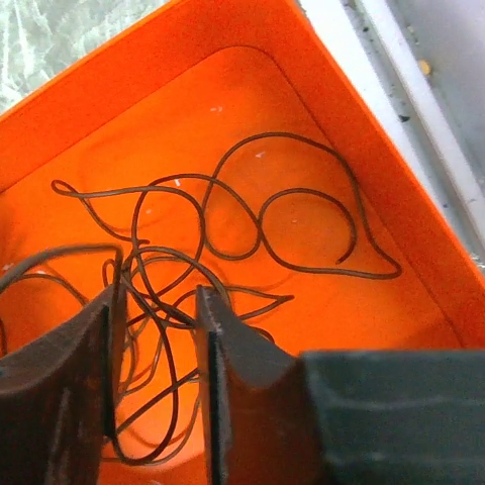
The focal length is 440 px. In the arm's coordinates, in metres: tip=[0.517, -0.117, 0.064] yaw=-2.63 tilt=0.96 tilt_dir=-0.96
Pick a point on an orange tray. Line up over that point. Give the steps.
Orange tray: at (218, 73)
Spot straight below the gripper: (181, 290)
Offset right in the image ≈ 0.018 m
Offset up in the image ≈ 0.100 m
Image right, in the arm's axes = (cos(yaw), sin(yaw)) = (cos(-2.63), sin(-2.63)) = (-0.872, -0.490)
Image up, in the arm's axes = (-sin(yaw), cos(yaw)) = (0.490, -0.872)
Move = offset right · image right + offset up · image up = 0.018 · (-0.872, -0.490) + 0.100 · (0.490, -0.872) = (0.033, -0.096) m
New position = tip + move = (0.517, -0.117) + (0.033, -0.096) = (0.550, -0.213) m
Distance to move = √(0.033² + (-0.096)²) = 0.102 m
Already lined up (within 0.02 m)? 0.102 ≥ 0.02, so no
